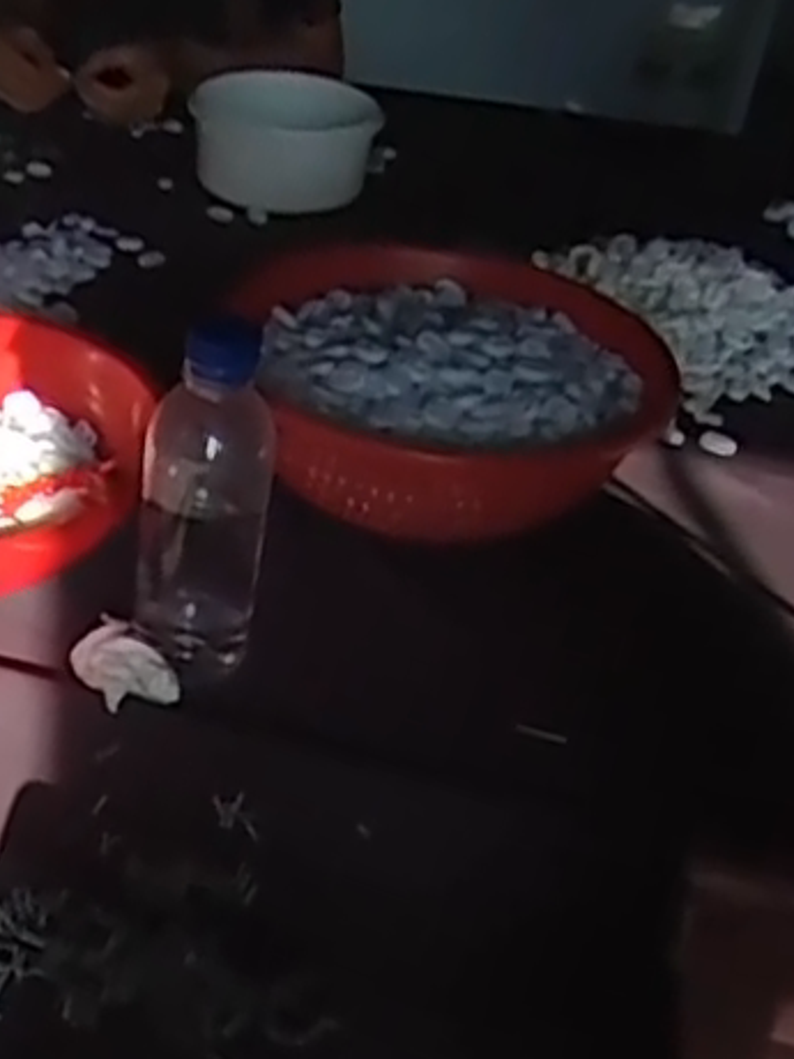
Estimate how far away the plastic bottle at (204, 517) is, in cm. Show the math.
Endpoints: (222, 317), (183, 671)
True span ≈ 16.5 cm
Span in the image = √((222 − 183)² + (671 − 317)²) = 356 px
Focal length ≈ 1370 px
Distance = focal length × true span ÷ span in the image = 1370 × 16.5 ÷ 356 = 63.5 cm
